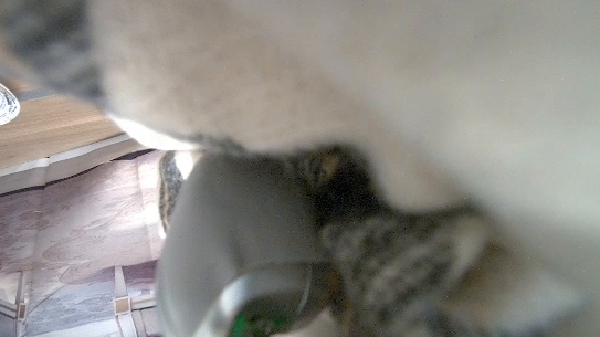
Operator: What's the camera's distance to point [128, 156]?
Robot: 39.7 cm
Operator: Give the depth of point [82, 284] relative to the camera.
Robot: 37.5 cm
Operator: Distance of point [105, 183] from the lens?
Robot: 39.3 cm
